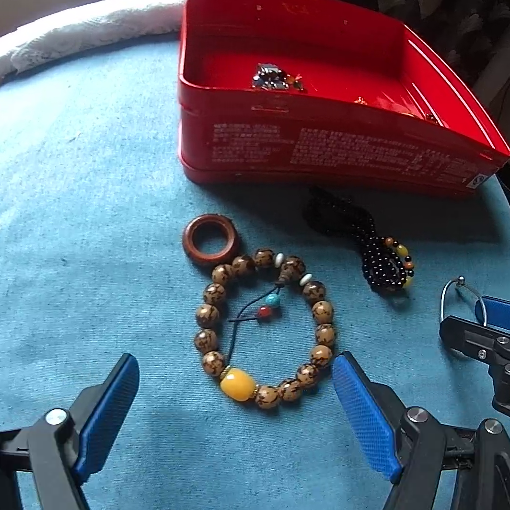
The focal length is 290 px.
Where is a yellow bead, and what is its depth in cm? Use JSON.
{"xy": [239, 386], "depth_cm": 12.5}
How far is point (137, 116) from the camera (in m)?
0.19
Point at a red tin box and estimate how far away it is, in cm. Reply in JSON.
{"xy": [418, 133], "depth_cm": 13.3}
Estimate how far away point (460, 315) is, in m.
0.16
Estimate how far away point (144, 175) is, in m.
0.17
